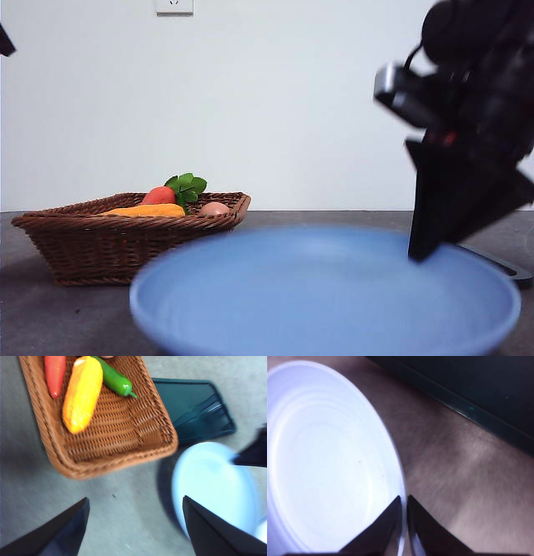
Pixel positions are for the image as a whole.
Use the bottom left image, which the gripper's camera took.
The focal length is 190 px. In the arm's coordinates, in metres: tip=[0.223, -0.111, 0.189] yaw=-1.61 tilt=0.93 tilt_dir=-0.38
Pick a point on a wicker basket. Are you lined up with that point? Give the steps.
Wicker basket: at (113, 460)
Spot straight below the gripper: (87, 532)
Offset right in the picture ≈ 0.010 m
Offset up in the picture ≈ 0.080 m
Picture right, in the arm's axes = (cos(yaw), sin(yaw)) = (cos(-1.61), sin(-1.61)) = (-0.039, -0.999)
Picture up, in the arm's axes = (-sin(yaw), cos(yaw)) = (0.999, -0.039)
Move = offset right × picture right + offset up × picture up = 0.010 × (-0.039, -0.999) + 0.080 × (0.999, -0.039) = (0.080, -0.013) m
New position = tip + move = (0.223, -0.111) + (0.080, -0.013) = (0.303, -0.124) m
Distance to move = √(0.080² + (-0.013)²) = 0.081 m
Lined up (within 0.02 m)? 0.081 ≥ 0.02, so no
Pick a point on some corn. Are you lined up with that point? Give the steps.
Corn: at (82, 393)
Spot straight below the gripper: (87, 532)
Offset right in the picture ≈ -0.042 m
Offset up in the picture ≈ 0.176 m
Picture right, in the arm's axes = (cos(yaw), sin(yaw)) = (cos(-1.61), sin(-1.61)) = (-0.039, -0.999)
Picture up, in the arm's axes = (-sin(yaw), cos(yaw)) = (0.999, -0.039)
Move = offset right × picture right + offset up × picture up = -0.042 × (-0.039, -0.999) + 0.176 × (0.999, -0.039) = (0.177, 0.035) m
New position = tip + move = (0.223, -0.111) + (0.177, 0.035) = (0.400, -0.076) m
Distance to move = √(0.177² + 0.035²) = 0.180 m
Lined up (within 0.02 m)? 0.180 ≥ 0.02, so no
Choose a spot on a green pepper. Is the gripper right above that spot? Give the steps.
Green pepper: at (115, 379)
Spot straight below the gripper: (87, 532)
Offset right in the picture ≈ 0.006 m
Offset up in the picture ≈ 0.245 m
Picture right, in the arm's axes = (cos(yaw), sin(yaw)) = (cos(-1.61), sin(-1.61)) = (-0.039, -0.999)
Picture up, in the arm's axes = (-sin(yaw), cos(yaw)) = (0.999, -0.039)
Move = offset right × picture right + offset up × picture up = 0.006 × (-0.039, -0.999) + 0.245 × (0.999, -0.039) = (0.245, -0.016) m
New position = tip + move = (0.223, -0.111) + (0.245, -0.016) = (0.468, -0.127) m
Distance to move = √(0.245² + (-0.016)²) = 0.246 m
Lined up (within 0.02 m)? 0.246 ≥ 0.02, so no
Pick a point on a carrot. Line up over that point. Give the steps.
Carrot: at (54, 373)
Spot straight below the gripper: (87, 532)
Offset right in the picture ≈ -0.086 m
Offset up in the picture ≈ 0.217 m
Picture right, in the arm's axes = (cos(yaw), sin(yaw)) = (cos(-1.61), sin(-1.61)) = (-0.039, -0.999)
Picture up, in the arm's axes = (-sin(yaw), cos(yaw)) = (0.999, -0.039)
Move = offset right × picture right + offset up × picture up = -0.086 × (-0.039, -0.999) + 0.217 × (0.999, -0.039) = (0.220, 0.077) m
New position = tip + move = (0.223, -0.111) + (0.220, 0.077) = (0.443, -0.034) m
Distance to move = √(0.220² + 0.077²) = 0.233 m
Lined up already (within 0.02 m)? 0.233 ≥ 0.02, so no
